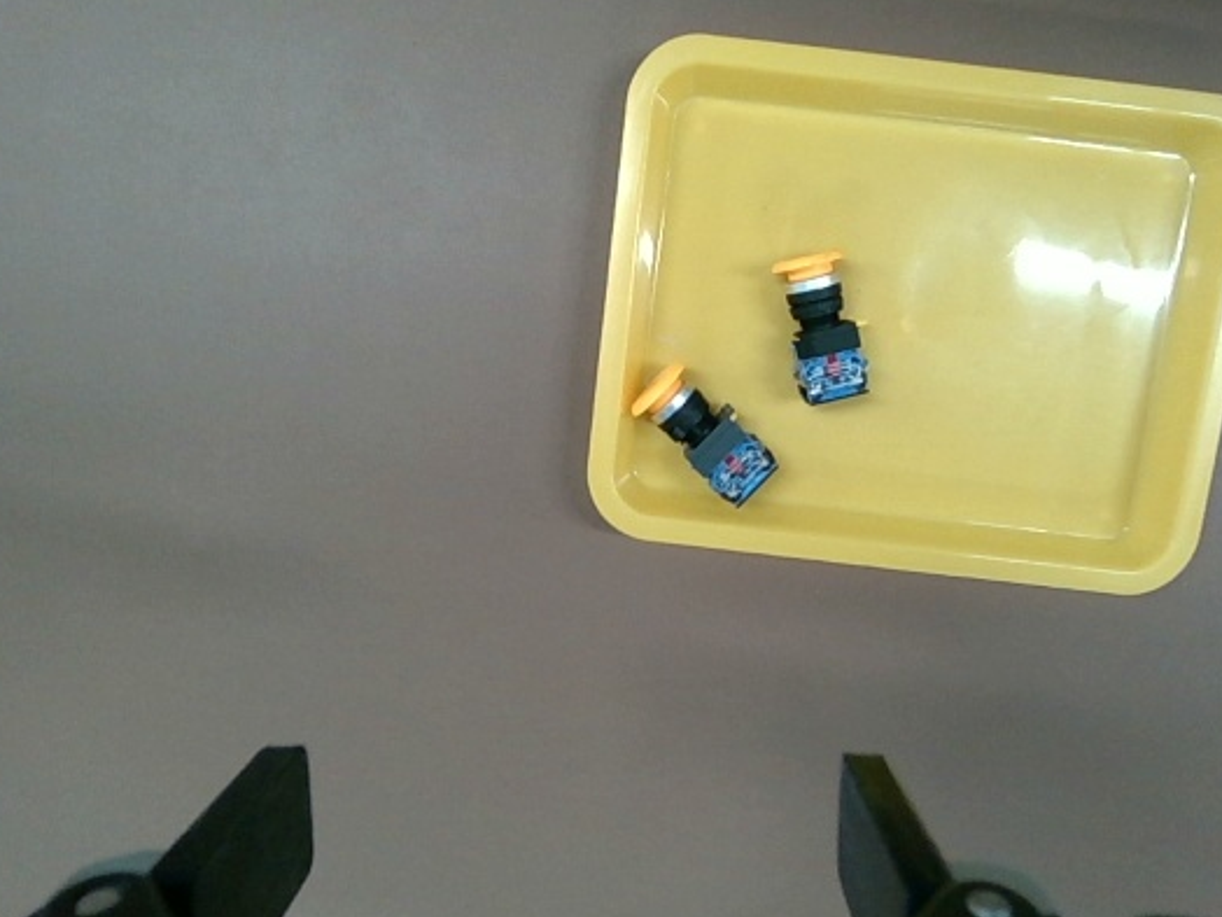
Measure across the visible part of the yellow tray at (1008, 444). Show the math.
Physical span ~ 26.4 cm
Edge pixels: (898, 568), (957, 63)
Apparent span = sqrt((957 - 898)**2 + (568 - 63)**2) = 508 px
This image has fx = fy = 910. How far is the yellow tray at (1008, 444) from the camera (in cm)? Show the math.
Depth = focal length * physical span / apparent span = 910 * 26.4 / 508 = 47.3 cm
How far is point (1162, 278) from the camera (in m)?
0.49
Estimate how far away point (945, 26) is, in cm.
47.9
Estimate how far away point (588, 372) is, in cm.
50.9
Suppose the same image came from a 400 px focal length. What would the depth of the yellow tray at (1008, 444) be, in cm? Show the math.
Depth = focal length * physical span / apparent span = 400 * 26.4 / 508 = 20.8 cm
